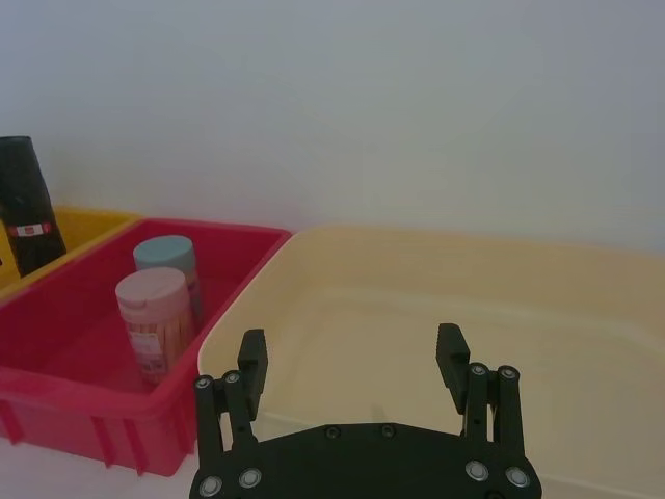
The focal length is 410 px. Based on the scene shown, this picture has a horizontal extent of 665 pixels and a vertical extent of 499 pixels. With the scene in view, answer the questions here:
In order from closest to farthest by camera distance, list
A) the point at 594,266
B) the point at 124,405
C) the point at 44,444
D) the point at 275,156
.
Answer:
the point at 124,405
the point at 44,444
the point at 594,266
the point at 275,156

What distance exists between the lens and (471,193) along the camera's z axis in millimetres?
368

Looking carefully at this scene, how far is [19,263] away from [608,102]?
55.8 centimetres

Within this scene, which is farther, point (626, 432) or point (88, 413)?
point (626, 432)

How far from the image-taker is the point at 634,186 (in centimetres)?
32.8

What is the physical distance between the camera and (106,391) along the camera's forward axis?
230 millimetres

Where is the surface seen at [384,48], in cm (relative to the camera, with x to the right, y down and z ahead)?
(4.2, -16.8, 33.8)

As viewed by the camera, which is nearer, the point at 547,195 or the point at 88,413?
the point at 88,413

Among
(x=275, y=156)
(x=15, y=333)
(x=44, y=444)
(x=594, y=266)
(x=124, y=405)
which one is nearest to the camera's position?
(x=124, y=405)

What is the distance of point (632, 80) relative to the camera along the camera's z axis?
0.976ft

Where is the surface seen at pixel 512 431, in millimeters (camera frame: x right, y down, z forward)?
(54, 55, 123)

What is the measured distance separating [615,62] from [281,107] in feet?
0.893

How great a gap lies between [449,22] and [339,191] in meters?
0.172

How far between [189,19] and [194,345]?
0.980ft

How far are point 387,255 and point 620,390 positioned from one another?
0.694 ft

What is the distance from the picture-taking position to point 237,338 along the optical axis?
28.3 cm

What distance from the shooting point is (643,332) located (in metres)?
0.336

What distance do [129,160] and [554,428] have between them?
0.471 meters

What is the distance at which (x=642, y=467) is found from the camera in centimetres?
24.8

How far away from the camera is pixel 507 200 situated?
14.22 inches

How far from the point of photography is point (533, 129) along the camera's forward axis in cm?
33.2

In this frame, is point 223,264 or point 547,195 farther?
point 223,264

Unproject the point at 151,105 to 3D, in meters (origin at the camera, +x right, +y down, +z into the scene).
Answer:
(-0.189, -0.149, 0.419)
